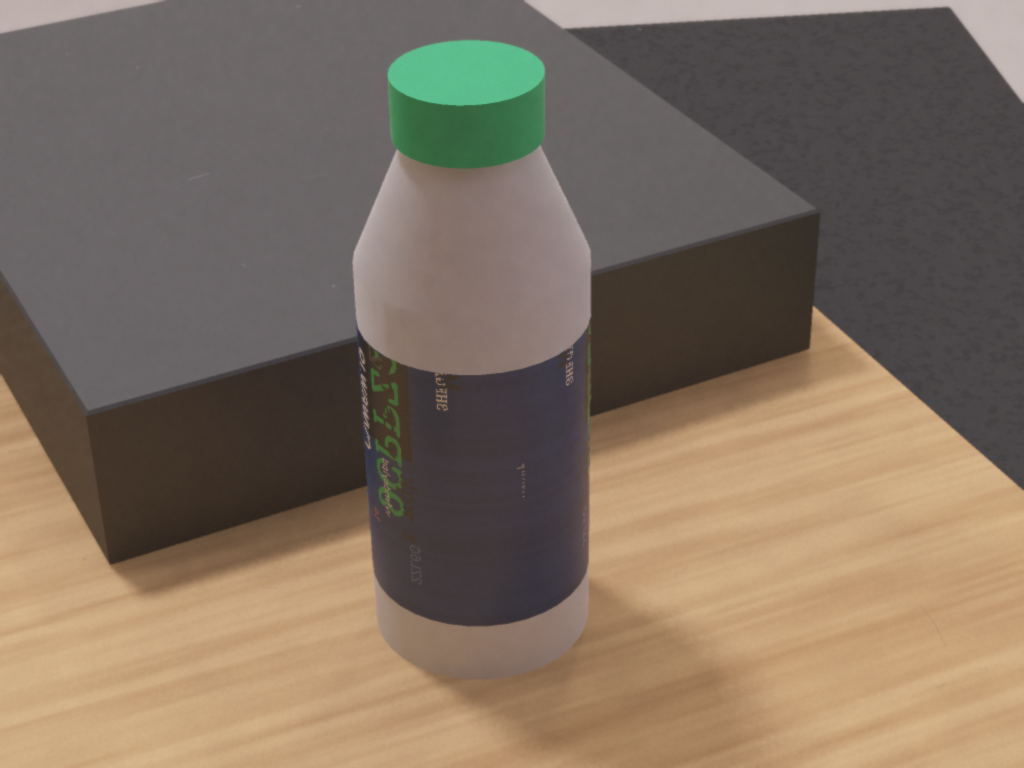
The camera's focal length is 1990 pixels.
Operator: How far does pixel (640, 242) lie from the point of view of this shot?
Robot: Approximately 50.4 cm.
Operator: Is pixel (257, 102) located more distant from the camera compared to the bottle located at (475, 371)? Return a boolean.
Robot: True
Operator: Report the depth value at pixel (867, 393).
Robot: Roughly 52.3 cm.
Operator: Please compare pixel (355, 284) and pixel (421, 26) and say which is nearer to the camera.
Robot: It's pixel (355, 284).
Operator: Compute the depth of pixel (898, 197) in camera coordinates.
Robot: The camera is 61.7 cm from pixel (898, 197).
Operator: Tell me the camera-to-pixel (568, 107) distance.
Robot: Close to 57.1 cm.
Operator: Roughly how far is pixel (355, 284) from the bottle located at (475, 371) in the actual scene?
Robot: 3.2 cm
